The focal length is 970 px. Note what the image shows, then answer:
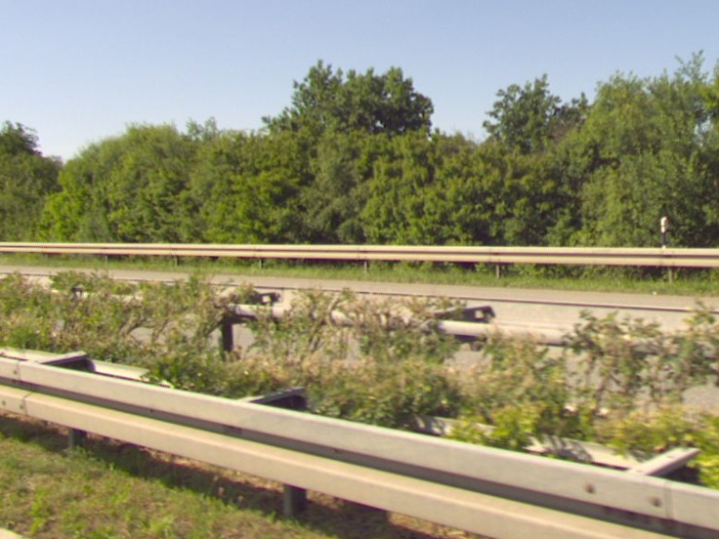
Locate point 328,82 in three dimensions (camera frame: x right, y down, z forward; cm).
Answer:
(-146, -894, 4792)

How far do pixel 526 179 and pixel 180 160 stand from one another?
16333mm

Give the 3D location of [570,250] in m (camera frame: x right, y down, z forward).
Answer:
(4.88, -0.43, 22.16)

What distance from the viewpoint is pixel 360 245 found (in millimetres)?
27193

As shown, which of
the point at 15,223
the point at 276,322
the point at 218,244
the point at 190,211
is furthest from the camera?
the point at 15,223

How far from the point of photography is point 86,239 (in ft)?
121

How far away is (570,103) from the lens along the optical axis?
4228 centimetres

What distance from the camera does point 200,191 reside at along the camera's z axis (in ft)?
105

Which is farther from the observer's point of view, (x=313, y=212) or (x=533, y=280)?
(x=313, y=212)

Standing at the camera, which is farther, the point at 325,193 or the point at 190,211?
the point at 190,211

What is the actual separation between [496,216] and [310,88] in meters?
25.9

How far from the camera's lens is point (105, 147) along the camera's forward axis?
3744 centimetres

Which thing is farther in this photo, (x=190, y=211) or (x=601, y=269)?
(x=190, y=211)

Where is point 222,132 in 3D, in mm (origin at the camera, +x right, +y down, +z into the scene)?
(-4874, -4820, 35344)

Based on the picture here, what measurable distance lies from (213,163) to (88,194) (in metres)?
7.96

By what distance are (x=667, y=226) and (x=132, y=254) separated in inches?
665

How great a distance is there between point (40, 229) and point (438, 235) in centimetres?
2592

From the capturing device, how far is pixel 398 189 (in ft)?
83.4

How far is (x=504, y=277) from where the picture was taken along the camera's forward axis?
19840 millimetres

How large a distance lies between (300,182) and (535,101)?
1779 centimetres

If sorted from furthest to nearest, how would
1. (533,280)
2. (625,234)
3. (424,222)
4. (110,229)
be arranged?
(110,229) > (424,222) > (533,280) > (625,234)

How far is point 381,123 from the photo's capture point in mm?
45068

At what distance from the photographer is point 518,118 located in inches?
1672
